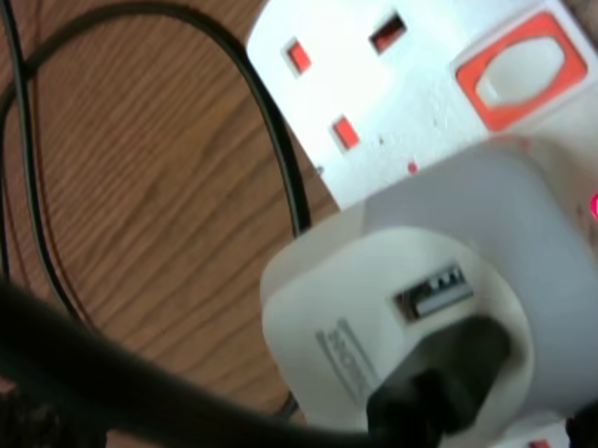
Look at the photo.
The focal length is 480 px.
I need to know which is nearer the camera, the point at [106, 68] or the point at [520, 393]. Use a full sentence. Comparing the point at [106, 68] with the point at [520, 393], the nearer to the camera is the point at [520, 393].
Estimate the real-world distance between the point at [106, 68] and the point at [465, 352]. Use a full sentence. distance from the point at [106, 68] to the point at [465, 352] is roughly 7 inches
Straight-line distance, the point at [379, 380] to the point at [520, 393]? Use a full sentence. In the real scene, the point at [379, 380] and the point at [520, 393] are separated by 1 inch, point to point.
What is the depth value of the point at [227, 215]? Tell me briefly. The depth at the point at [227, 215] is 7 inches.
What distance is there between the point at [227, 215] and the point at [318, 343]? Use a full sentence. distance from the point at [227, 215] to the point at [318, 343] is roughly 4 inches
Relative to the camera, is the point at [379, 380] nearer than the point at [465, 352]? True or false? False
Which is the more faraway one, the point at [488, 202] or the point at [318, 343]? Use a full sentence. Of the point at [488, 202] and the point at [318, 343], the one with the larger depth is the point at [318, 343].
